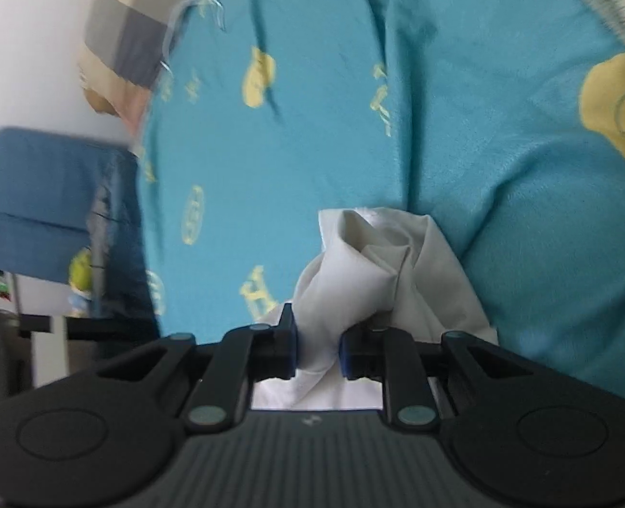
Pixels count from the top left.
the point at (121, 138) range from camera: 45.1 inches
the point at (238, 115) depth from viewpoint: 14.9 inches
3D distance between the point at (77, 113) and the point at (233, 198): 41.4 inches
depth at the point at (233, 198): 14.5 inches
